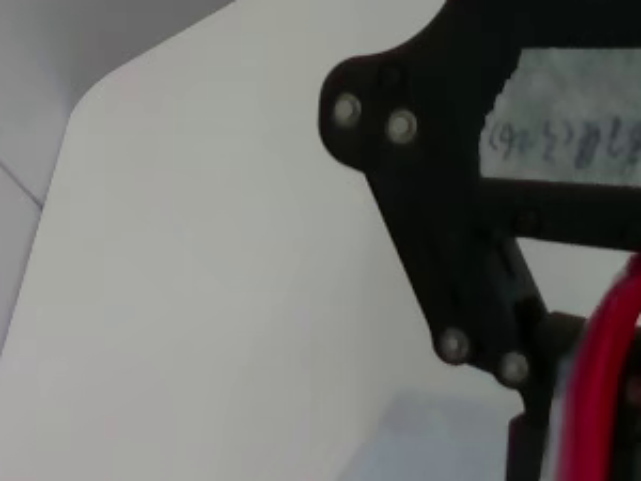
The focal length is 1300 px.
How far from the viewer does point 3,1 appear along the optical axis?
1.922ft

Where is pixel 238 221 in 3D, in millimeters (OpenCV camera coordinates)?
(-28, -6, 443)

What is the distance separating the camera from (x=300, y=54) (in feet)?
1.615

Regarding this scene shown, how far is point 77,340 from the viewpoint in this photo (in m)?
0.458

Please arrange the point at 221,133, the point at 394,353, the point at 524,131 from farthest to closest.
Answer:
the point at 221,133 → the point at 394,353 → the point at 524,131

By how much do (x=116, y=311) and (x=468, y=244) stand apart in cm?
30.2

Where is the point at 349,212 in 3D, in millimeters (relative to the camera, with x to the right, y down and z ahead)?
(9, -9, 407)

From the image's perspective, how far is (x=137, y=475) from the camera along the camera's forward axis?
1.281 feet

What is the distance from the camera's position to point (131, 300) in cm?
45.3

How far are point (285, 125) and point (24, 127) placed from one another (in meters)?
0.163

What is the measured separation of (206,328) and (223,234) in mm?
41

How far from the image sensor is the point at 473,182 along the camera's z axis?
16.6cm

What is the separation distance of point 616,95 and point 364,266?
0.230 m

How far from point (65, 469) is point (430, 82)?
0.923ft

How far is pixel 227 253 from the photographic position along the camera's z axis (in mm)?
434

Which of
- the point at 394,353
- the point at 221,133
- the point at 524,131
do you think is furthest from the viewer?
the point at 221,133

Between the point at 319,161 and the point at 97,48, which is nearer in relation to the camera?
the point at 319,161

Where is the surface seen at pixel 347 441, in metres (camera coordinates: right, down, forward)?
(0.007, 0.052, 0.345)

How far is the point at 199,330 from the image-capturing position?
16.38 inches

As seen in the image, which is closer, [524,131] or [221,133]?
[524,131]

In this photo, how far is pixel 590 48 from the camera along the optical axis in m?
0.158

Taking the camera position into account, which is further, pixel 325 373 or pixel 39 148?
pixel 39 148

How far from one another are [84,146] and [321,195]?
0.577 feet
